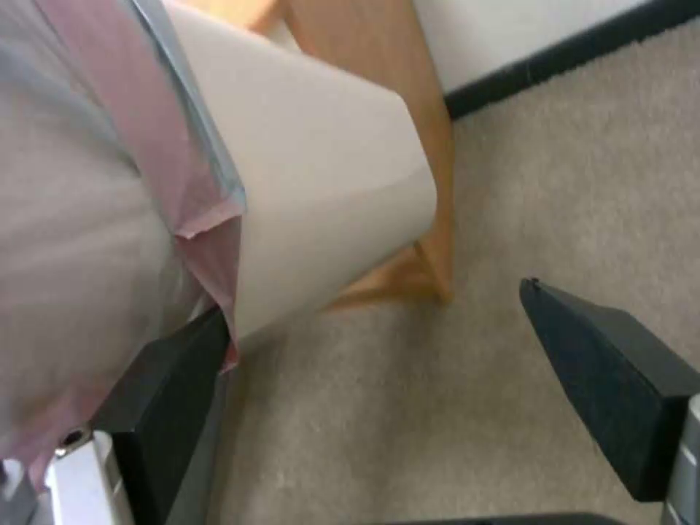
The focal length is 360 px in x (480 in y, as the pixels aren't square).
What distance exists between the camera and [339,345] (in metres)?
0.69

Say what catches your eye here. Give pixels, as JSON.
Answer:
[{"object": "trash can", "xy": [320, 197]}]

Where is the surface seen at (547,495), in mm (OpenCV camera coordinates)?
(248, 219, 444)

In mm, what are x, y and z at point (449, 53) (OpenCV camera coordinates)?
(189, -304, 678)

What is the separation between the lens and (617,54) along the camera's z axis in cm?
61.9

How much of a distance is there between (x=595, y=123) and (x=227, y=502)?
2.805ft

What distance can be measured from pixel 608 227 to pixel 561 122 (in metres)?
0.18

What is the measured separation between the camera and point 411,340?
615 mm

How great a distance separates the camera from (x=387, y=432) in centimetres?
57.7

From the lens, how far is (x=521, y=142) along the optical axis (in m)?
0.66

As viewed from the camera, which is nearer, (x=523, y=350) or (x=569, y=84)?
(x=523, y=350)

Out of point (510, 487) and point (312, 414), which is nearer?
point (510, 487)

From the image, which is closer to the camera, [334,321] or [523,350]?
[523,350]

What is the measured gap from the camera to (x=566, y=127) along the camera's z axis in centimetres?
62.3

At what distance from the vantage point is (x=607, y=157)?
1.857ft

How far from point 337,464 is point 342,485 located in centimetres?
2.7

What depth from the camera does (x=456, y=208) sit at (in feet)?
2.23

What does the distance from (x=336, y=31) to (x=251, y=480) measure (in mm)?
616
